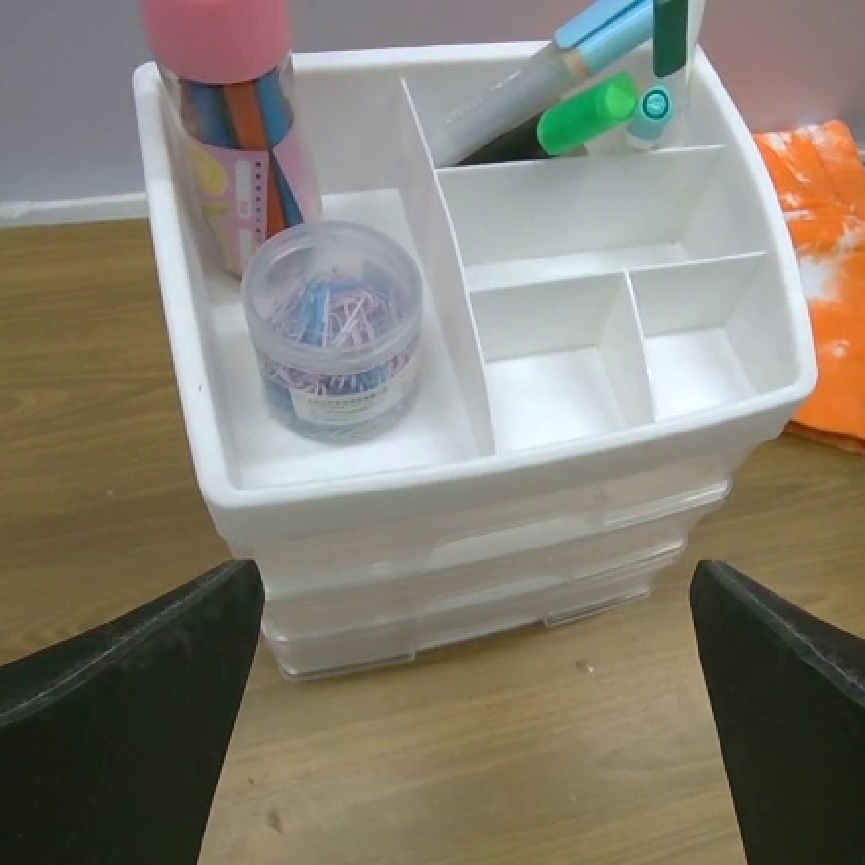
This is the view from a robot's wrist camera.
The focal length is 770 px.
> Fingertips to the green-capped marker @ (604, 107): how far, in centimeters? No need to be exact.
20 centimetres.
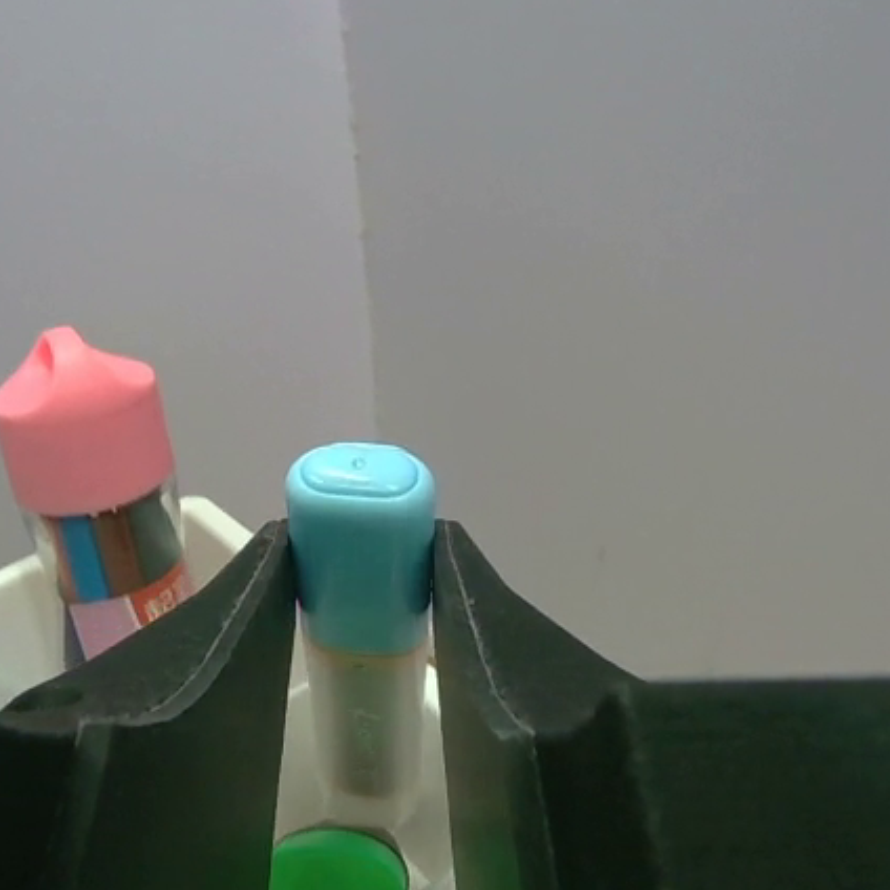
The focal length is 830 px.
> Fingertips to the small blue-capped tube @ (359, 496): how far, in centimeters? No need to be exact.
2 centimetres.
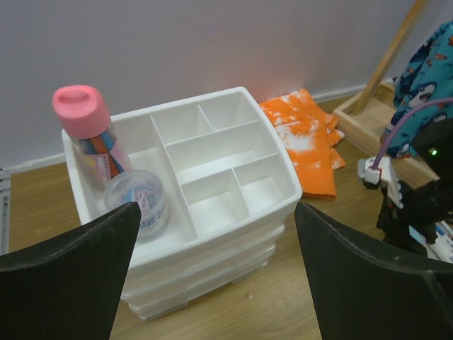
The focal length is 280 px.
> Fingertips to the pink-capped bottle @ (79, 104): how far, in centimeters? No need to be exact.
17 centimetres.
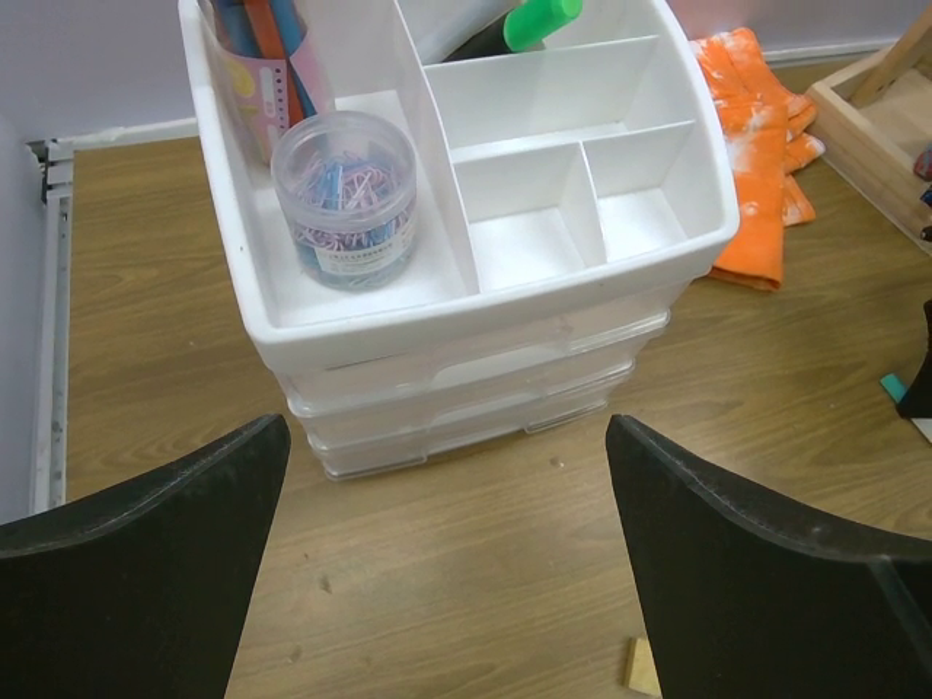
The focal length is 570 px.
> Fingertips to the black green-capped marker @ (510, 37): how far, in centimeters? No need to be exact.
21 centimetres.
